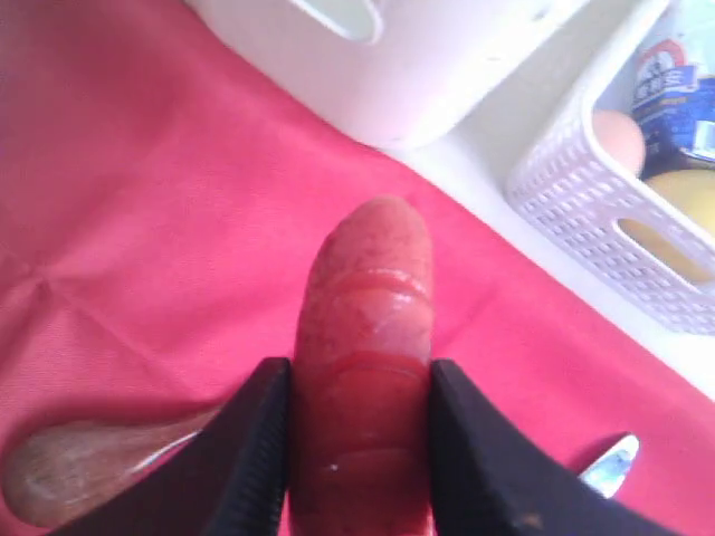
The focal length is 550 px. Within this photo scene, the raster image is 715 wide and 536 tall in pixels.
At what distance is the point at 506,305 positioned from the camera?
256mm

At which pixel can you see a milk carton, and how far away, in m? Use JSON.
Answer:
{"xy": [675, 89], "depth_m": 0.254}

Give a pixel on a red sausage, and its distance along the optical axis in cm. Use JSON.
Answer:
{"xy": [362, 324], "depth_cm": 9.9}

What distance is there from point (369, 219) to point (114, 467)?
0.555 ft

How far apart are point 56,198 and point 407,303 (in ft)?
0.652

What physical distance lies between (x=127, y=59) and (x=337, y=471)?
9.25 inches

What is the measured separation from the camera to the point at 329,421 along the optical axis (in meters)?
0.091

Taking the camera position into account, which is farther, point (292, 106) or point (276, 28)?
point (292, 106)

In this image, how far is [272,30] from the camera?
0.215 m

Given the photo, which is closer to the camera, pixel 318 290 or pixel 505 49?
pixel 318 290

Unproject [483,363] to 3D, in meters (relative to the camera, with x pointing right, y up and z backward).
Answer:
(0.059, -0.054, -0.254)

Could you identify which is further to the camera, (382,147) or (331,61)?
(382,147)

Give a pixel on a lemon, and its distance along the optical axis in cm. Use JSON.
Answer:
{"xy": [688, 200], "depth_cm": 23.7}

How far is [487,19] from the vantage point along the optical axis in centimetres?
14.7

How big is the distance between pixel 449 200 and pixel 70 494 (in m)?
0.197

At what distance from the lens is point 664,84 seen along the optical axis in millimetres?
260

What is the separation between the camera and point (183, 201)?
0.248 meters

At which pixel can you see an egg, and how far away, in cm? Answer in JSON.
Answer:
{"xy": [618, 136], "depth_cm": 24.8}

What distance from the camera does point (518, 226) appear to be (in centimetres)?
27.6

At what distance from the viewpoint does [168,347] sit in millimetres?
238

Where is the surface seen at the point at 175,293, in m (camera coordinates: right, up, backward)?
(-0.078, -0.021, -0.242)
